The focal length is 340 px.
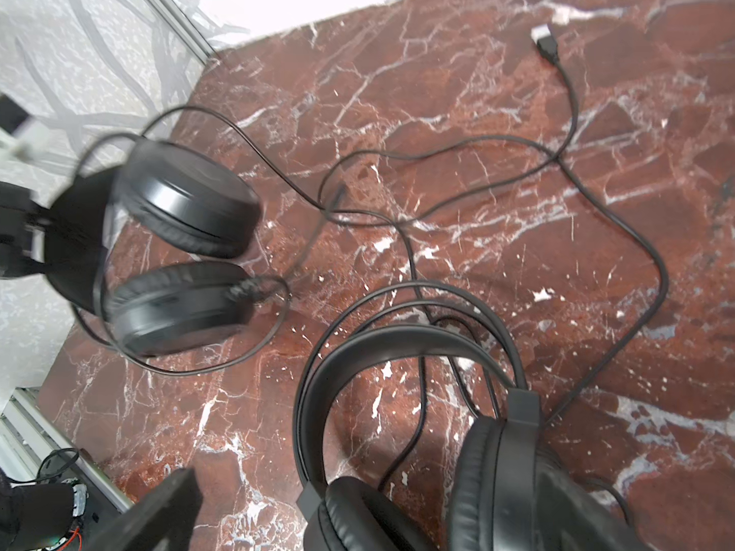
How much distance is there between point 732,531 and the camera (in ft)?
0.623

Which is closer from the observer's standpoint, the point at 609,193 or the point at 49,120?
the point at 609,193

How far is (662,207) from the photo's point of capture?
0.874ft

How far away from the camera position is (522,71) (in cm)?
37.1

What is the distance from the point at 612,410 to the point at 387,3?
563 mm

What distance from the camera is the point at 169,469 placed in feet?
1.234

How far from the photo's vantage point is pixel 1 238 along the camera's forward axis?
0.262 m

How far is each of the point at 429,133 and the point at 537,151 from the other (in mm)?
118

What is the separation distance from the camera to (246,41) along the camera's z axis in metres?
0.693

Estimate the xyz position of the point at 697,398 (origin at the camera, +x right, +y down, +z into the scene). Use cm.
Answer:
(20.8, 7.3, 21.7)

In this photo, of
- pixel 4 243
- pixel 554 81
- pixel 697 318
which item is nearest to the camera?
pixel 697 318

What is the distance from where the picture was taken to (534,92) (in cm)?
35.5

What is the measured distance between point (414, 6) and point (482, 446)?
536mm

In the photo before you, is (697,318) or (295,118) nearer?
(697,318)

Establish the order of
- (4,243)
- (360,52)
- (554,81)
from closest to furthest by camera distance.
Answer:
(4,243) < (554,81) < (360,52)

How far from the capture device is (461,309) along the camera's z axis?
296 mm

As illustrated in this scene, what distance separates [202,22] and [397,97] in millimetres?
556

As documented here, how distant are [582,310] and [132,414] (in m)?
0.520

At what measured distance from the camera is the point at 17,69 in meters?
0.553

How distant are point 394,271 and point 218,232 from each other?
0.170m

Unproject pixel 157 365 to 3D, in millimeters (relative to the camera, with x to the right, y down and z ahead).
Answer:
(-281, 114, 449)

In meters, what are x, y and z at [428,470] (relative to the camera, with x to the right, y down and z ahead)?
(0.048, 0.143, 0.265)

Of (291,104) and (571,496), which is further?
(291,104)
